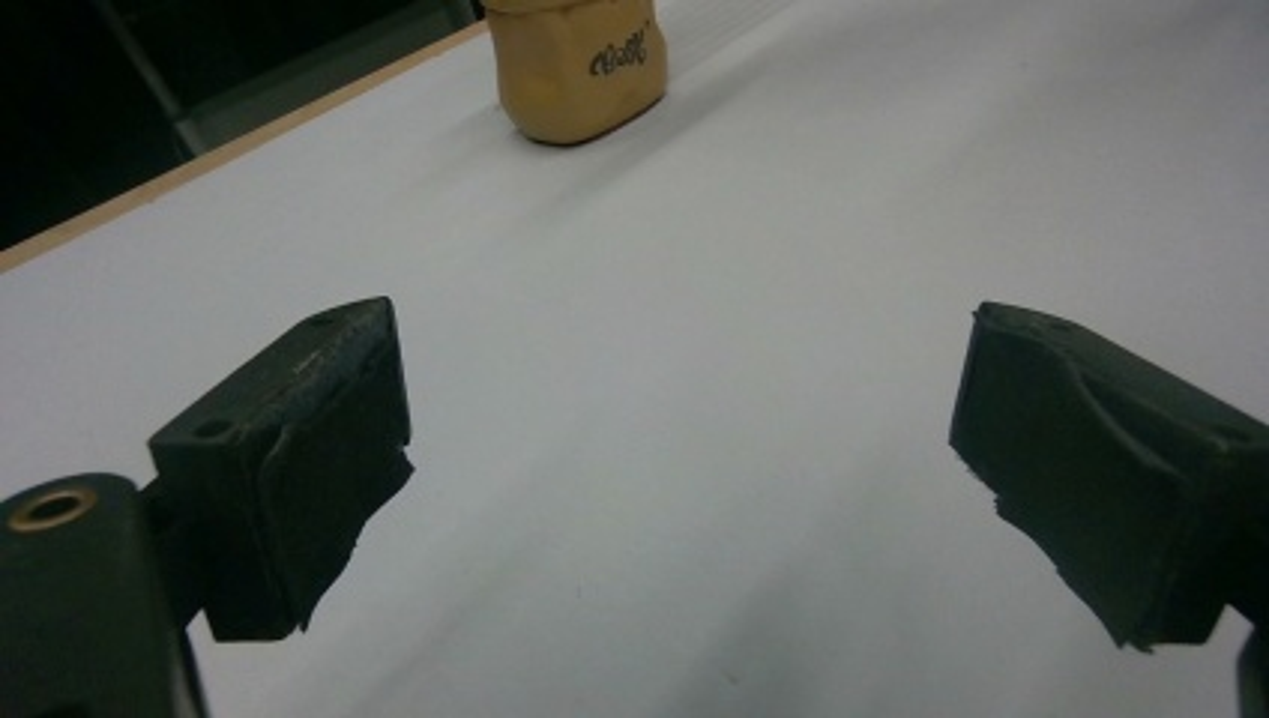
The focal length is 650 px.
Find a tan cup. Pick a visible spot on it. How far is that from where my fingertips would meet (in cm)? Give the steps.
Where the fingertips would meet: pixel (692, 370), depth ≈ 11.2 cm
Tan cup: pixel (579, 49), depth ≈ 27.9 cm
Forward = object depth − fingertip depth = 27.9 − 11.2 = 16.7 cm
Right of the fingertips ≈ -3.4 cm
Down from the fingertips ≈ -13.6 cm
Distance = √(forward² + right² + down²) = √(16.7² + (-3.4)² + (-13.6)²) = 21.8 cm
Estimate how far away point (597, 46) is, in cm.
28.1
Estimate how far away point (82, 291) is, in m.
0.299
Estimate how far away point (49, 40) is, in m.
1.210
